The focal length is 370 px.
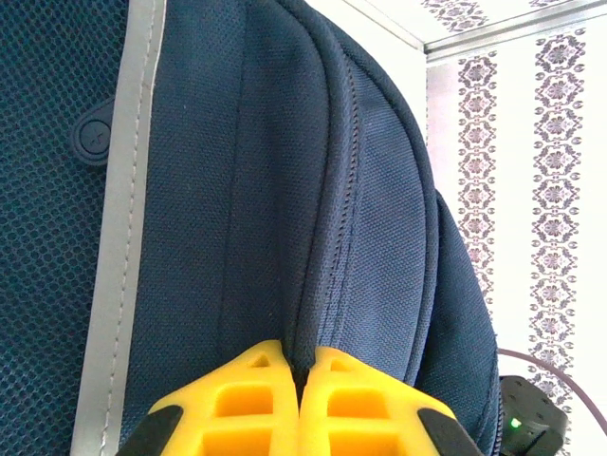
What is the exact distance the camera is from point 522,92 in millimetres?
674

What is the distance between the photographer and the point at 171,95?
0.328 ft

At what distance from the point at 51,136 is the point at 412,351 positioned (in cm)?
11.8

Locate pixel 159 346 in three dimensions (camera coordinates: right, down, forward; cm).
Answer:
(-3.5, 2.9, 9.5)

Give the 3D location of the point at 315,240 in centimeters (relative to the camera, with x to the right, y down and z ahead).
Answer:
(0.4, 0.2, 8.2)

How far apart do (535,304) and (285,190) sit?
0.754 meters

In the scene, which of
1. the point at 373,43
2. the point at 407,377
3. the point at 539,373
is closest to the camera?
the point at 407,377

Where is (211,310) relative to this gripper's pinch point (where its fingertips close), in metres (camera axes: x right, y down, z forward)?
(-0.023, -0.013, 0.005)

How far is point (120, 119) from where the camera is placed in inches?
3.82

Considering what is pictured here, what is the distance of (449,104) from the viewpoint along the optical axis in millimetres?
761

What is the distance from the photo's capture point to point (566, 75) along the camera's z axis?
0.629 m

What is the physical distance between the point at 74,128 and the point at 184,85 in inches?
1.23

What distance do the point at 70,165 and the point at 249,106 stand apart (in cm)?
5.0

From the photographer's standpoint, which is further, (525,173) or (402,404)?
(525,173)

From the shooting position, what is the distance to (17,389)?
3.64 inches

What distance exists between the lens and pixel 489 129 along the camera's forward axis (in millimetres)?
715

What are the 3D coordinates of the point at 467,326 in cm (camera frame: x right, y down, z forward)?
(5.5, 3.1, 12.0)

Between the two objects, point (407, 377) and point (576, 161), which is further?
point (576, 161)

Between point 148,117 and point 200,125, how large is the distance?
1.4cm

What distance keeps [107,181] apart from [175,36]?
44mm

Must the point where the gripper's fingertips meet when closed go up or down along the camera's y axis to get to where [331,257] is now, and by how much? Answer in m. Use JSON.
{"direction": "up", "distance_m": 0.028}

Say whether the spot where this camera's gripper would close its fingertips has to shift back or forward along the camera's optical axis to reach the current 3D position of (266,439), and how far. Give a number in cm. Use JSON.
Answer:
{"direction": "back", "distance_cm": 3.6}

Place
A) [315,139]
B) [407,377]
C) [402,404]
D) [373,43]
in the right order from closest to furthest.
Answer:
[402,404], [315,139], [407,377], [373,43]

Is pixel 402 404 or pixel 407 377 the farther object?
pixel 407 377

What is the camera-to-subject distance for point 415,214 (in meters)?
0.111

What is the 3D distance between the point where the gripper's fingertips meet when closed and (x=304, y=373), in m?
0.018

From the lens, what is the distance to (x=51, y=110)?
98 mm
